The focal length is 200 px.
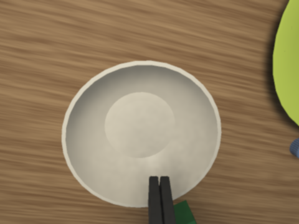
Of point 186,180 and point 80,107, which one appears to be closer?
point 80,107

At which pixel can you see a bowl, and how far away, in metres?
(140,132), 0.203 metres

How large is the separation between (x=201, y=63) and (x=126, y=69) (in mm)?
81

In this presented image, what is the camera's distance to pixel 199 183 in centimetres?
23.7

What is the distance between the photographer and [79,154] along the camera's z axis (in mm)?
176

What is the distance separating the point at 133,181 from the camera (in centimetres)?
20.0

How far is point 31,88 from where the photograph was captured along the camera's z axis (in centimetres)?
18.1

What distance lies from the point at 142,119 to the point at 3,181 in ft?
0.52

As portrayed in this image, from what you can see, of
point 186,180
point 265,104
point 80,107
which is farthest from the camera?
point 265,104

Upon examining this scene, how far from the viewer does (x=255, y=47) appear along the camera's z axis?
19.7cm

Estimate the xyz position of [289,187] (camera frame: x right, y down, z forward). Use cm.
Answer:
(17.3, 9.3, 25.5)

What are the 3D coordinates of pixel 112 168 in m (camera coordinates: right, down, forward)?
(-0.037, 0.056, 0.199)

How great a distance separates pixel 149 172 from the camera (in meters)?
0.21

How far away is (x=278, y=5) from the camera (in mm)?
188

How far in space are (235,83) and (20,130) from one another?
0.714 ft

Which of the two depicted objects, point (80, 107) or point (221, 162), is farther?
point (221, 162)

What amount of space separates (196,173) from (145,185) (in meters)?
0.05

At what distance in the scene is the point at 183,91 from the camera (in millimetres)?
179
